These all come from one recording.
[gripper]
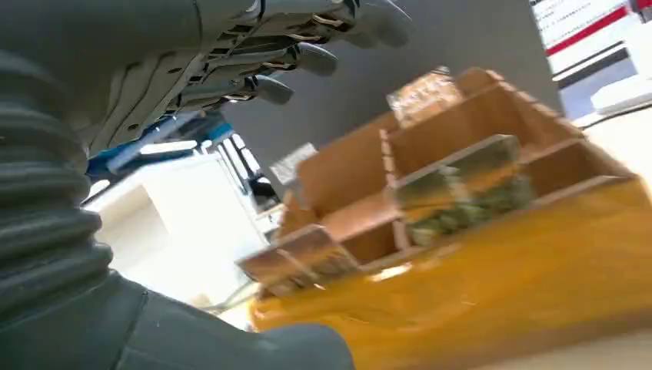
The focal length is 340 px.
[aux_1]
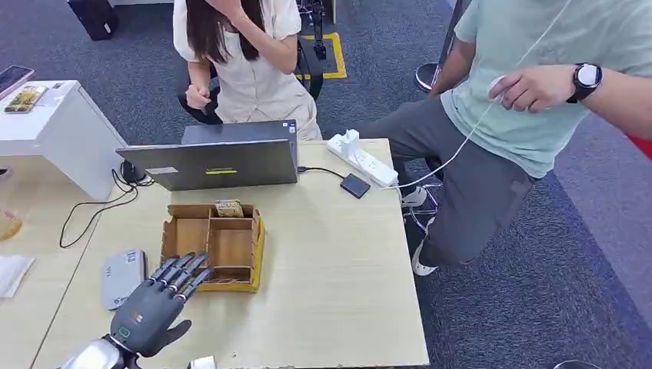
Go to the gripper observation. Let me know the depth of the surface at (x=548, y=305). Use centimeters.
14 cm
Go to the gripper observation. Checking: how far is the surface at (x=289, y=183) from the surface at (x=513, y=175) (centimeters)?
27 cm
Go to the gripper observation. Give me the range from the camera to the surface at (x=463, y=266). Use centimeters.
14 cm
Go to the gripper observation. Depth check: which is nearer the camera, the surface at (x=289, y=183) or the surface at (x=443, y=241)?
The surface at (x=443, y=241)
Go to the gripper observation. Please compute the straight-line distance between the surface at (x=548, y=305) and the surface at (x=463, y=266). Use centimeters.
4 cm
